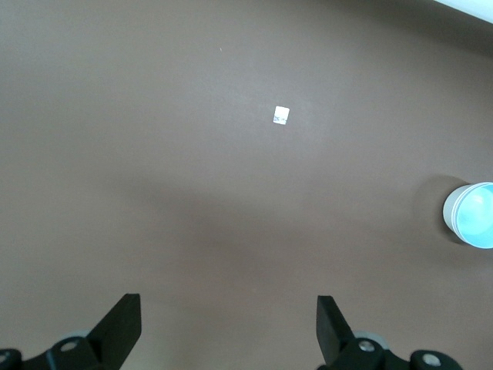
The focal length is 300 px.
**How do I reposition the tool tip sideways and up or down so it's aimed at the small white tag @ x=282, y=116 (cm)? Answer in a sentence.**
The sideways and vertical offset from the gripper's axis to the small white tag @ x=282, y=116 is 7.2cm to the right and 16.0cm up.

**tcp to the small white tag @ x=282, y=116 along the approach axis, how far
(Unit: cm) Answer in a sentence.**
Moving straight along its axis, the tool tip reaches the level of the small white tag @ x=282, y=116 after 40.8cm.

